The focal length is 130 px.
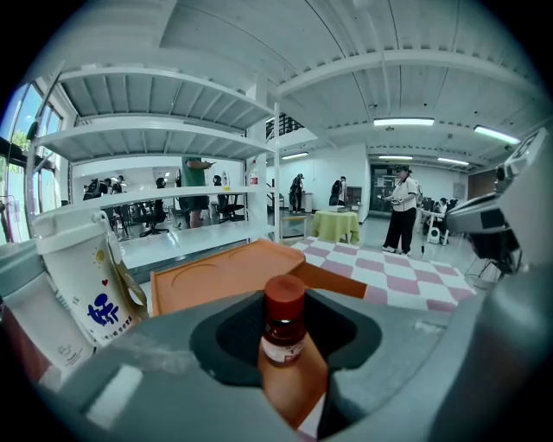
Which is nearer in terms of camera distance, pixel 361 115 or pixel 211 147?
pixel 211 147

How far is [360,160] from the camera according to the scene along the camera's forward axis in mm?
3488

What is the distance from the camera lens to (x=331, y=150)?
155.02 inches

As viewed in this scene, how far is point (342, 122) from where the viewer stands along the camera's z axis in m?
2.53

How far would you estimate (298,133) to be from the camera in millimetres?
3517

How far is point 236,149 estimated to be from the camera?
3.792 feet

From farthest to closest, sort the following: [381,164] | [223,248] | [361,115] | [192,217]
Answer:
[381,164] → [361,115] → [223,248] → [192,217]

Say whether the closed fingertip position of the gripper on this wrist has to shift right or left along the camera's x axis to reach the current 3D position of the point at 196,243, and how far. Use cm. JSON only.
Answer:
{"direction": "left", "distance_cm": 63.7}

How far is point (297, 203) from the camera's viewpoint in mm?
4741

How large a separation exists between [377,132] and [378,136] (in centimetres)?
29.9

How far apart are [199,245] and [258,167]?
116.0cm

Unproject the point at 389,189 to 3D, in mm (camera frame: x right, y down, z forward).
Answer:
(4770, -1488, 4573)

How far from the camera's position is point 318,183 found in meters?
4.50

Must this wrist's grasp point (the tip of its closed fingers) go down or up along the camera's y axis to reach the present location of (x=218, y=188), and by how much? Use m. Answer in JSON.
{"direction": "up", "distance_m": 0.305}

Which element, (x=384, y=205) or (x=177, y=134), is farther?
(x=384, y=205)

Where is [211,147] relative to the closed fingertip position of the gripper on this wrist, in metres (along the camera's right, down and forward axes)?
(-0.638, -0.765, 0.917)

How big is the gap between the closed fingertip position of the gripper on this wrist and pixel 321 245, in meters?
0.41

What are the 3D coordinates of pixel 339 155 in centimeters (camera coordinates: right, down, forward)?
(199.7, -227.1, 383.9)

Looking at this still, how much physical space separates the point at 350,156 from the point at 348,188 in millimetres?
1055

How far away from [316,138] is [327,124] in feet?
1.75

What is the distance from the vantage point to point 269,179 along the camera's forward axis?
551.8 centimetres

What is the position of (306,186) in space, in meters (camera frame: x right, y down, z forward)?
(1.035, -1.409, 4.820)

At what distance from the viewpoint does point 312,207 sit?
4.87 m

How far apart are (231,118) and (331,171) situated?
3828 mm

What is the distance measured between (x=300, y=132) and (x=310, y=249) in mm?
4203

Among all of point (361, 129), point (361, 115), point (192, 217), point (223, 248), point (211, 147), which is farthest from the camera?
point (361, 129)

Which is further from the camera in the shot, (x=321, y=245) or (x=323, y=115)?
(x=323, y=115)
